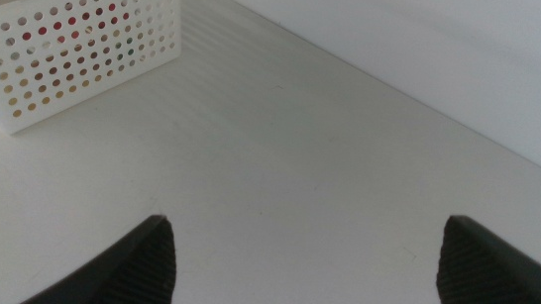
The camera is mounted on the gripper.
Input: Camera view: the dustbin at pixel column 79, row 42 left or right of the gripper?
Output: Left.
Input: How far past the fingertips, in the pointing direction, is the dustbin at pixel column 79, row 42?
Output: 37.3 cm.
